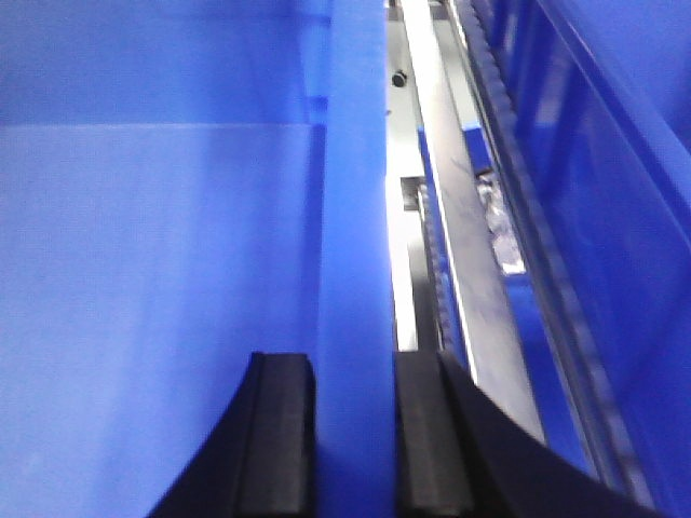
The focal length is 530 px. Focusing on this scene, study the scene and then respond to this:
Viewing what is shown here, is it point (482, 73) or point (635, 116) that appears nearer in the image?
point (635, 116)

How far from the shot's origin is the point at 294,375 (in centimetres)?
9.8

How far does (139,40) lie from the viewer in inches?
11.11

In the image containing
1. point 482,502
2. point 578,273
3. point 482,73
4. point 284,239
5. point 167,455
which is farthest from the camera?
point 482,73

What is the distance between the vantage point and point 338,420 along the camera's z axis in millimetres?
93

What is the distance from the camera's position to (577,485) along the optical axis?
0.221ft

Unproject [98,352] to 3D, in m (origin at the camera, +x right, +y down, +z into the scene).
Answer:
(-0.124, 0.056, 0.275)

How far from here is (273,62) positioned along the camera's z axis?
291mm

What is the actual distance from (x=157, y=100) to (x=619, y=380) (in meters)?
0.325

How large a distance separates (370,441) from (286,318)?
0.195 metres

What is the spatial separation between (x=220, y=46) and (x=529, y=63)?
0.941ft

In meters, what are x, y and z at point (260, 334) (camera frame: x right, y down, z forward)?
(-0.042, 0.047, 0.275)

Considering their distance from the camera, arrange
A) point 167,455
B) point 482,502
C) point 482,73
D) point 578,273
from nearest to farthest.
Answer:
1. point 482,502
2. point 167,455
3. point 578,273
4. point 482,73

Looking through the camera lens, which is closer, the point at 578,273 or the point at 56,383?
the point at 56,383

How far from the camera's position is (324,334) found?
4.11 inches

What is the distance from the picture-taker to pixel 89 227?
30.7 centimetres

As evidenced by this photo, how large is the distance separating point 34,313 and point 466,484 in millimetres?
275

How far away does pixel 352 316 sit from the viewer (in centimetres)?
10.7

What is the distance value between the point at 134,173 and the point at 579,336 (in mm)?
311

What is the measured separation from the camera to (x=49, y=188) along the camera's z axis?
31.8cm

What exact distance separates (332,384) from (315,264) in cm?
21.0

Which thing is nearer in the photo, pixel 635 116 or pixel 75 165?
pixel 635 116

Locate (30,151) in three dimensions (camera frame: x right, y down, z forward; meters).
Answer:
(-0.190, -0.057, 0.330)
